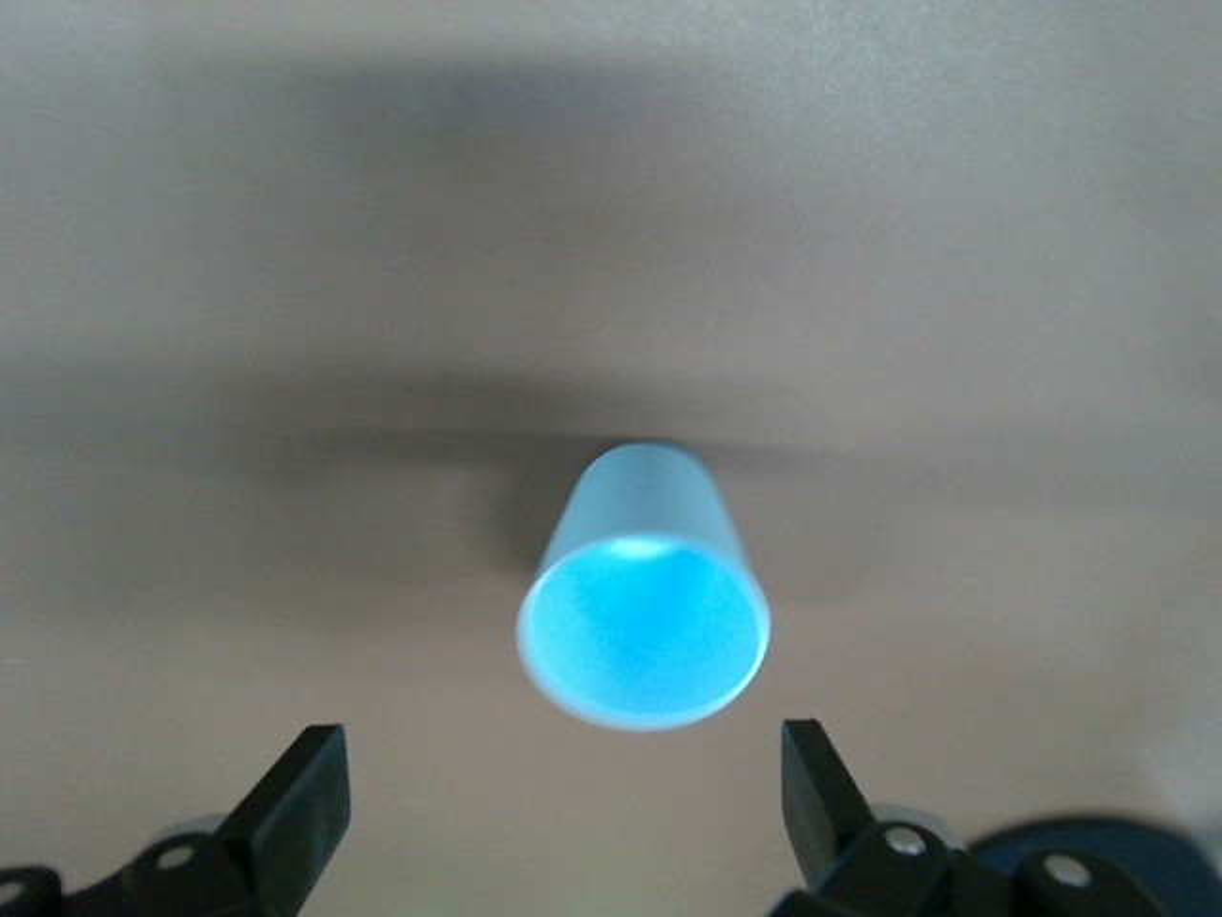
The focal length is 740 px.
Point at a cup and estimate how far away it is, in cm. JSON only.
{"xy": [648, 602], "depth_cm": 29.3}
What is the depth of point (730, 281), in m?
0.262
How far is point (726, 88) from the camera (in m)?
0.234
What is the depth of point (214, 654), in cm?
35.4
